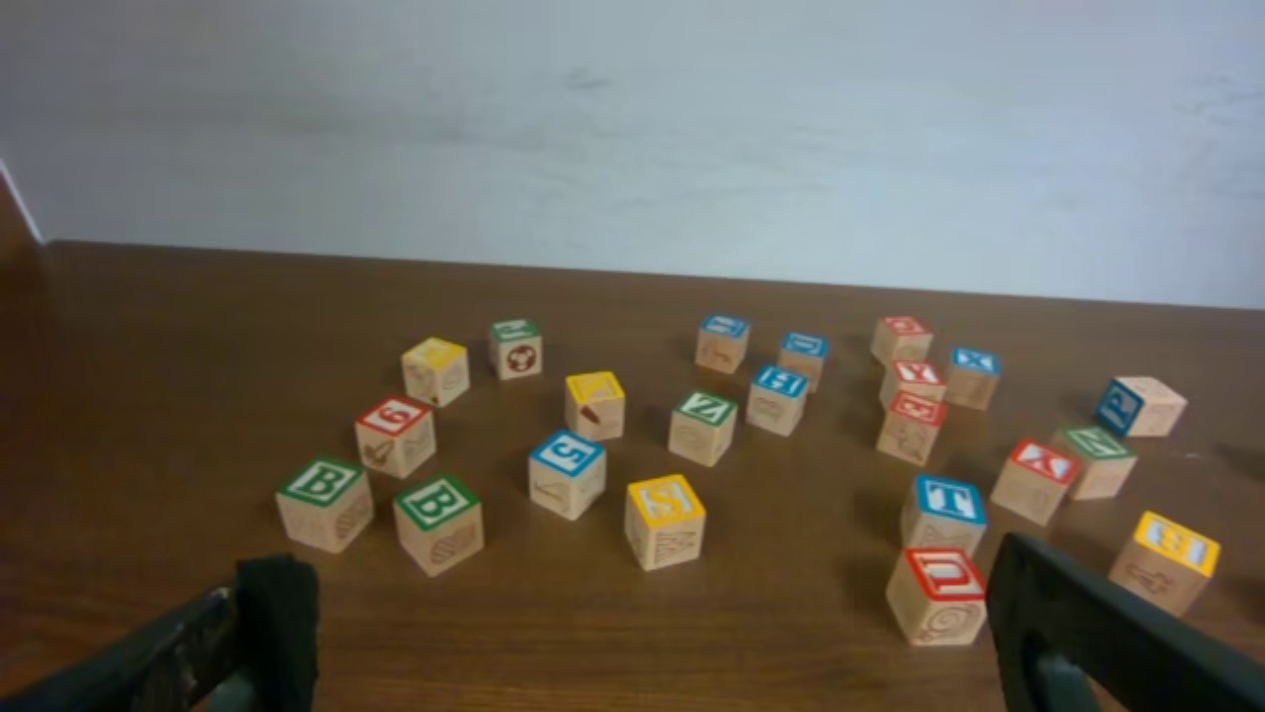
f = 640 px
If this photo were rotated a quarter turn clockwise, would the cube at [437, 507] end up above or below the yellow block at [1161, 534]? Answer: Above
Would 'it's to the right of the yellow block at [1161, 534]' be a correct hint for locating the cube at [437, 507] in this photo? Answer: No
